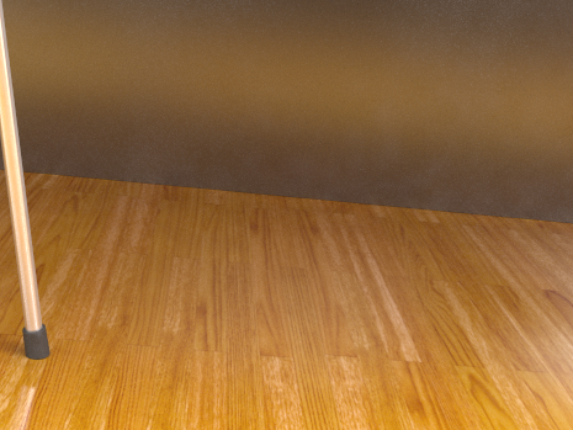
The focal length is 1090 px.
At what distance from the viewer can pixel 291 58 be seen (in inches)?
52.5

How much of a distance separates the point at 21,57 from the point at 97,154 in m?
0.15

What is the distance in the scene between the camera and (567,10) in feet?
4.38

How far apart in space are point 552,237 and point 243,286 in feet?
1.57

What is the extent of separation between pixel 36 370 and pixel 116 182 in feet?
1.91

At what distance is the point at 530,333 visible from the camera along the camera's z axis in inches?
38.5

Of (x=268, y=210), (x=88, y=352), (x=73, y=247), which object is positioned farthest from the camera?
(x=268, y=210)

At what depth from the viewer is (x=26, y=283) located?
30.9 inches

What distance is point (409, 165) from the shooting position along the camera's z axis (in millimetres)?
1376

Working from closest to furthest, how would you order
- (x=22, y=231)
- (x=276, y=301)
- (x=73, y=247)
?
1. (x=22, y=231)
2. (x=276, y=301)
3. (x=73, y=247)

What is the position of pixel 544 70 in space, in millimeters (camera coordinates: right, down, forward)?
(322, -180, 1354)

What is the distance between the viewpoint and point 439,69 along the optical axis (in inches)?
53.0

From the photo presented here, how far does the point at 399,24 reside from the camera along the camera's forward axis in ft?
4.36

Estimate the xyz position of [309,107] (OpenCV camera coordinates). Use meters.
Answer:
(0.03, -0.13, 1.35)

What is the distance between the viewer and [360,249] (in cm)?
118

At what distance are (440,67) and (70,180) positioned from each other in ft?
1.56

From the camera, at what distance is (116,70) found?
133 cm

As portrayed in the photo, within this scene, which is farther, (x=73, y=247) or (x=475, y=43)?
(x=475, y=43)

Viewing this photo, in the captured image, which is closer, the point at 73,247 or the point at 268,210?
the point at 73,247

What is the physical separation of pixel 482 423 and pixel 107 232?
498 millimetres

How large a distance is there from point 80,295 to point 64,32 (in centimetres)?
47

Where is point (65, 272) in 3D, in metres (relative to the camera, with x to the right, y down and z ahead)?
(-0.20, 0.05, 1.00)
